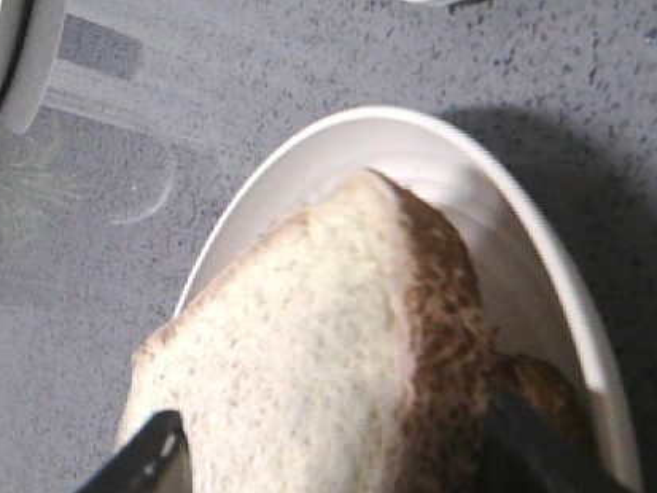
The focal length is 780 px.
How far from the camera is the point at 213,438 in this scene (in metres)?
0.18

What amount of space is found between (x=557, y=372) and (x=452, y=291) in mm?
39

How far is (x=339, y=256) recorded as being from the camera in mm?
152

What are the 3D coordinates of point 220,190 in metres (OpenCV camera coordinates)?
(-0.048, -0.025, 0.342)

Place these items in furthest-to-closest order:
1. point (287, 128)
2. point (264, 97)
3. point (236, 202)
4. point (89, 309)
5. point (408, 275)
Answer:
point (89, 309), point (264, 97), point (287, 128), point (236, 202), point (408, 275)

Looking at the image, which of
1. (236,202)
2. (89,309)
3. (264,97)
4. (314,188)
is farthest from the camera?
(89,309)

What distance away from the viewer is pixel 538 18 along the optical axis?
0.19m

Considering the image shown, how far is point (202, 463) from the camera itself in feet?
0.60

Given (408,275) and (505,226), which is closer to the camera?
(408,275)

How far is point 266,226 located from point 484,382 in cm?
13.1

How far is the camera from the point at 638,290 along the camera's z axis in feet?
0.51

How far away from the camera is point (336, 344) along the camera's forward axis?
14.6cm

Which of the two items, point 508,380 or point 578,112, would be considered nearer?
point 508,380

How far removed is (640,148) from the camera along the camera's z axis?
0.16 meters

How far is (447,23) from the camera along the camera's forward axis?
0.23 metres

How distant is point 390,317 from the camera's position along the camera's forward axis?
0.13 meters

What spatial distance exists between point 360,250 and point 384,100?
0.11 metres

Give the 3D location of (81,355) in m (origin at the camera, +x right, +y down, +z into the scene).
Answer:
(-0.148, 0.065, 0.470)

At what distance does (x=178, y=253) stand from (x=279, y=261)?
20.6 centimetres

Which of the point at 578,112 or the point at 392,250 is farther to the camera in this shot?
the point at 578,112

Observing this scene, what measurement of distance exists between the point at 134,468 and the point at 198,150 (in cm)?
29.7

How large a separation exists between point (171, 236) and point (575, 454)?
0.31 metres

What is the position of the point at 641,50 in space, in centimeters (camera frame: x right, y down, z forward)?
(6.6, -4.2, 16.5)
